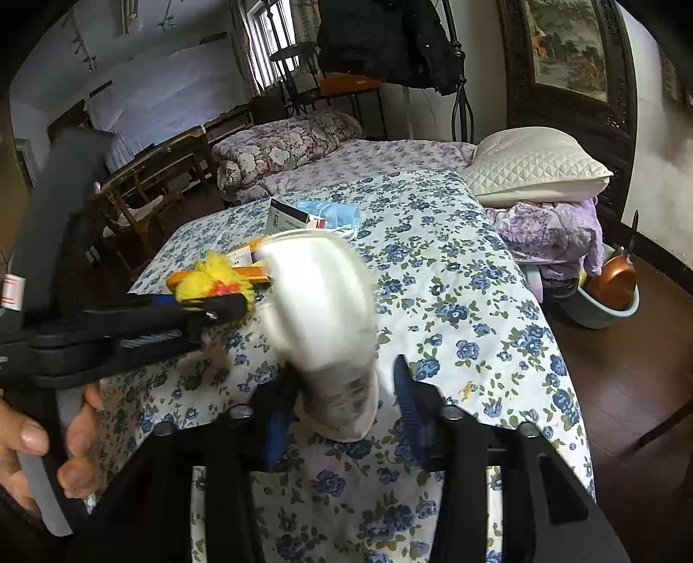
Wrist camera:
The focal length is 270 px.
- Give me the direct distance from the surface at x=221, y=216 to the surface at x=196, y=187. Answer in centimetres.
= 315.4
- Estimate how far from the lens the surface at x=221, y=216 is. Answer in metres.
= 0.390
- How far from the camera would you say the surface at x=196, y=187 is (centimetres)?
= 275.9
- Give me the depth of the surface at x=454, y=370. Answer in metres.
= 0.140
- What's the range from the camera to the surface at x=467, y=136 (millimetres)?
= 1056
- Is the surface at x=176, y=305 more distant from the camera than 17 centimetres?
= no
